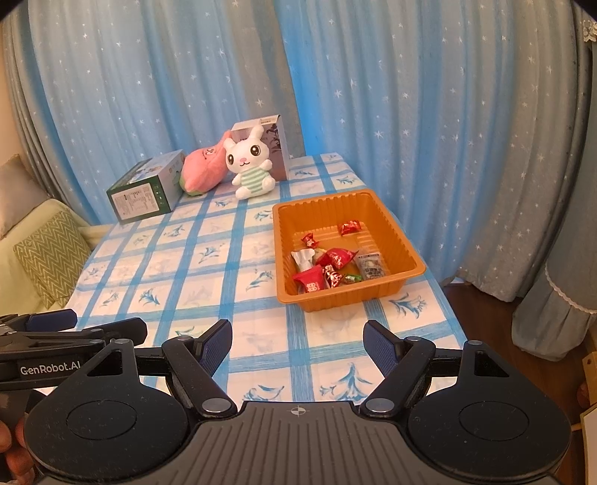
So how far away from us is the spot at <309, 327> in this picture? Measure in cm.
40.9 centimetres
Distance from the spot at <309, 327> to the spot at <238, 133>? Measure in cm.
58.5 centimetres
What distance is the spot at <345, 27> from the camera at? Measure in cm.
63.5 centimetres
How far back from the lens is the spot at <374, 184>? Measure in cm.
100.5 centimetres
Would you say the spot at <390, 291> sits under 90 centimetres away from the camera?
yes
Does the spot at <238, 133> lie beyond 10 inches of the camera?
yes
